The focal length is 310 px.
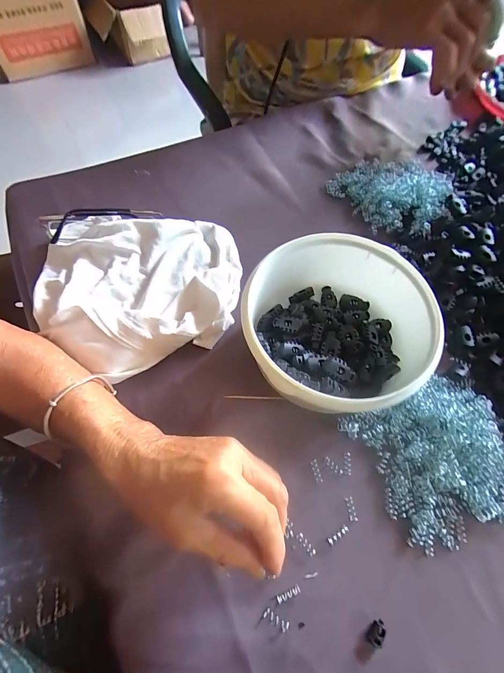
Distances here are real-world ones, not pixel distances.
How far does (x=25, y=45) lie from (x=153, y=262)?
5.834 feet

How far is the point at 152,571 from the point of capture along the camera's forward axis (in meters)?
0.23

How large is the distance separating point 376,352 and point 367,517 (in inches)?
5.54

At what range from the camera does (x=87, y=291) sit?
306mm

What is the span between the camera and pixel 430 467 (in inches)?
10.41

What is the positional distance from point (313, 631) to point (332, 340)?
0.729ft

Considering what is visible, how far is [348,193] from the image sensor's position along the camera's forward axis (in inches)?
16.13

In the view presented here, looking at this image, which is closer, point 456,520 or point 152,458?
point 152,458

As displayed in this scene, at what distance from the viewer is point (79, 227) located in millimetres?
371

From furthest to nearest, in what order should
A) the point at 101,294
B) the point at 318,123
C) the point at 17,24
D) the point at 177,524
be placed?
the point at 17,24, the point at 318,123, the point at 101,294, the point at 177,524

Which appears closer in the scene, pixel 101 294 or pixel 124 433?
pixel 124 433

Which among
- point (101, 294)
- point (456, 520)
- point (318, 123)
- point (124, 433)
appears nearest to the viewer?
point (124, 433)

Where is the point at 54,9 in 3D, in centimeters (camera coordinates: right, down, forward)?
(-82.1, -135.8, 129.0)

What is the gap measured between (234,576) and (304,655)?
70mm

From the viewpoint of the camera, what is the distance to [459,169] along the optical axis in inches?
16.55

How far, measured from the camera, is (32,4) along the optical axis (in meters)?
1.21

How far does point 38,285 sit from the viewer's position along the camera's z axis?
1.071ft

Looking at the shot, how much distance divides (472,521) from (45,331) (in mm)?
411

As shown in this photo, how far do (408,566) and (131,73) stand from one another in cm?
186.6

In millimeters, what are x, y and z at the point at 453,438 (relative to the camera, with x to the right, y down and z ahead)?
(174, 88, 268)

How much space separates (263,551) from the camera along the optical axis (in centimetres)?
18.9

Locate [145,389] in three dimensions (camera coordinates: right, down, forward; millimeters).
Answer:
(-104, 52, 301)

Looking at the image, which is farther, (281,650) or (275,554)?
(281,650)
